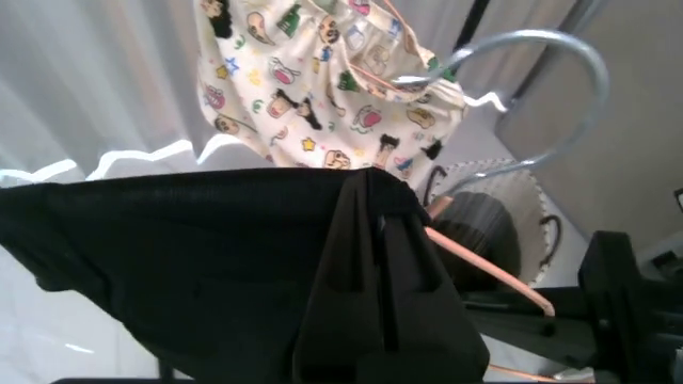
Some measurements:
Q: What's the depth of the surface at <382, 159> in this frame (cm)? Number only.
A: 52.5
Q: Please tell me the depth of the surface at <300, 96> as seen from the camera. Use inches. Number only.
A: 20.8
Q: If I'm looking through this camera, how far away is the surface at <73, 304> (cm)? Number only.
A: 104.4
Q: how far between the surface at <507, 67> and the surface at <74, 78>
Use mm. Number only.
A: 1555
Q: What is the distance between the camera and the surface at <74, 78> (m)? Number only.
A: 0.904
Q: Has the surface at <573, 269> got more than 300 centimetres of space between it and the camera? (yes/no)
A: no
